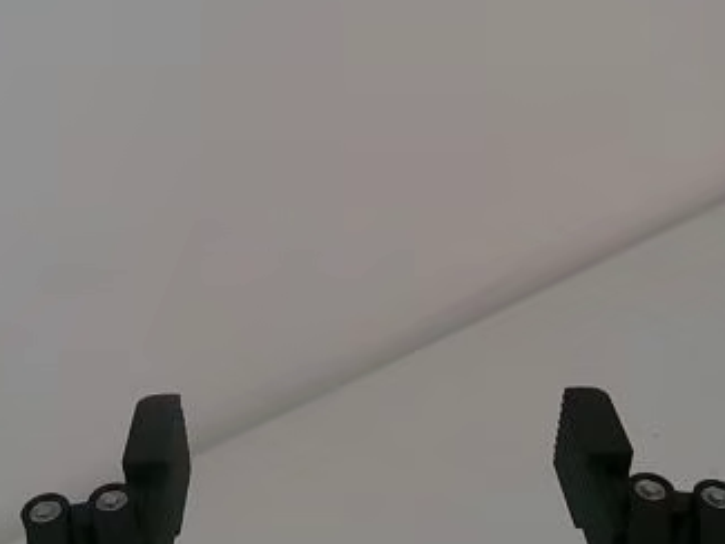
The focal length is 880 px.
### Length of the straight line joining the point at <284, 141> and the point at <525, 230>?
(1) 0.223 m
(2) 0.135 m
2

### Length of the straight line joining the point at <607, 337> and the point at <384, 261>?
(1) 0.097 m
(2) 0.048 m
1

### Length of the straight line joining the point at <239, 471> and the point at <273, 239>?
(1) 0.057 m
(2) 0.090 m
2

### What depth would a depth sensor at the camera report for the point at <525, 230>?
(1) 0.409 m
(2) 0.271 m
1

### The point at <384, 261> is it farther from camera than the point at <424, 460>?
(1) No
(2) Yes
2

### Which is further into the scene, the point at <607, 337> or the point at <239, 471>?
(1) the point at <239, 471>
(2) the point at <607, 337>
2

### What's the depth of the point at <273, 239> in this frame?
(1) 0.563 m
(2) 0.343 m
(3) 0.209 m
(4) 0.924 m
2

### the depth at the point at <284, 141>?
(1) 0.328 m
(2) 0.501 m
1

